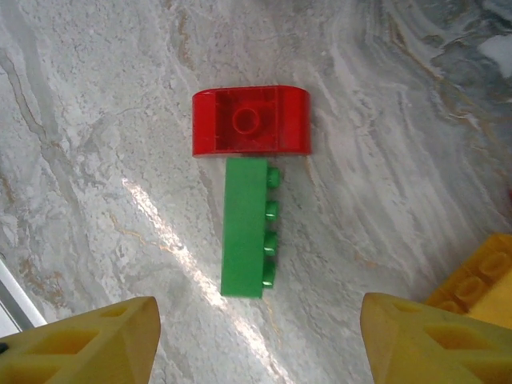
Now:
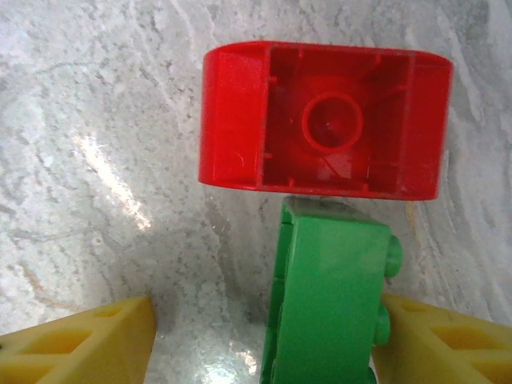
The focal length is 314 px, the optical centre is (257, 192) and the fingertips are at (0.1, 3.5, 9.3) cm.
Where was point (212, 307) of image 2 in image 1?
[205, 228]
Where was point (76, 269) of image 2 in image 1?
[135, 212]
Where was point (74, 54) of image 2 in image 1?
[134, 104]
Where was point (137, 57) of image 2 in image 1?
[162, 102]
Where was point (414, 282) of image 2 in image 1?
[314, 206]
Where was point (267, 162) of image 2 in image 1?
[217, 139]
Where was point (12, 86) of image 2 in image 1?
[105, 122]
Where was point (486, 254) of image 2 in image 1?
[352, 187]
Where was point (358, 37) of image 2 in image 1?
[268, 80]
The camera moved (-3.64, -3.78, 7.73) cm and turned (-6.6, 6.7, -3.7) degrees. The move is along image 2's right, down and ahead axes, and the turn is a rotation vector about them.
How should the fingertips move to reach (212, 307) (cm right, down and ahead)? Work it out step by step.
Same point in image 1: (205, 228)
Lens distortion: small
Without the rotation = (205, 228) rotated by (6.6, -6.7, 3.7) degrees = (166, 187)
Shift in y = 187 - 307 = -120 px
Pixels from centre = 187 - 192 = -5 px
Depth = (focal length · move down - pixels from centre · move ahead) / shift = (314 · (-3.78) - (-5) · 7.73) / (-120) = (-1186.92 - (-38.65)) / (-120) = -1148.27 / (-120) = 9.6 cm
Right of the camera = (x - centre x) · depth / focal length = (212 - 257) · 9.6 / 314 = -1.4 cm
Down from the camera = (y - centre y) · depth / focal length = (307 - 192) · 9.6 / 314 = 3.5 cm
From the fingertips = (right, down, depth) - fingertips = (-1.4, 3.5, 9.6) - (0.1, 3.5, 9.3) = (-1.5, 0.0, 0.3) cm
Between the fingers? yes
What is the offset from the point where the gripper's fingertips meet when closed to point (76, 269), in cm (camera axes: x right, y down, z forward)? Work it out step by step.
Same point in image 1: (135, 212)
Lens distortion: small
Without the rotation = (135, 212) rotated by (6.6, -6.7, 3.7) degrees = (90, 166)
Shift in y = 166 - 269 = -103 px
Pixels from centre = 166 - 192 = -26 px
Depth = (focal length · move down - pixels from centre · move ahead) / shift = (314 · (-3.78) - (-26) · 7.73) / (-103) = (-1186.92 - (-200.98)) / (-103) = -985.94 / (-103) = 9.6 cm
Right of the camera = (x - centre x) · depth / focal length = (76 - 257) · 9.6 / 314 = -5.5 cm
Down from the camera = (y - centre y) · depth / focal length = (269 - 192) · 9.6 / 314 = 2.4 cm
From the fingertips = (right, down, depth) - fingertips = (-5.5, 2.4, 9.6) - (0.1, 3.5, 9.3) = (-5.6, -1.1, 0.3) cm
Between the fingers? no
